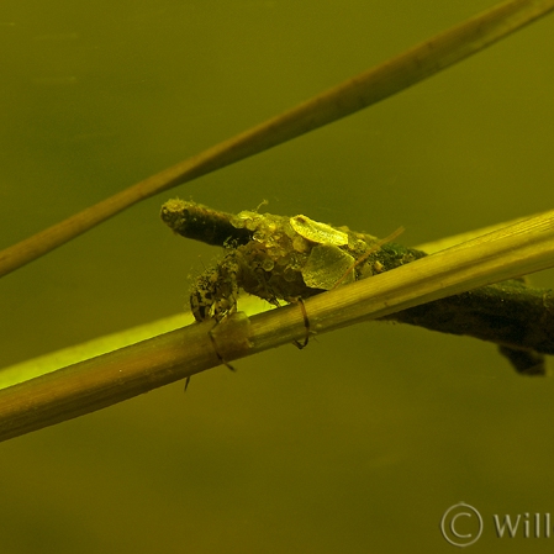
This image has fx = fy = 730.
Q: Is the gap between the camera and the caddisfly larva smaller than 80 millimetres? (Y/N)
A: Y
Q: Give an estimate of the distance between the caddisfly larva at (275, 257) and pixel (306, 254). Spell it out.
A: Two millimetres
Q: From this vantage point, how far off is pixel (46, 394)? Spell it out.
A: Forty millimetres
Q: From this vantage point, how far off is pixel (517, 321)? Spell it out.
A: Fifty-one millimetres
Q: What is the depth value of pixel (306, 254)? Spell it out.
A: Forty-four millimetres
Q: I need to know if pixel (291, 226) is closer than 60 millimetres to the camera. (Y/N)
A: Y
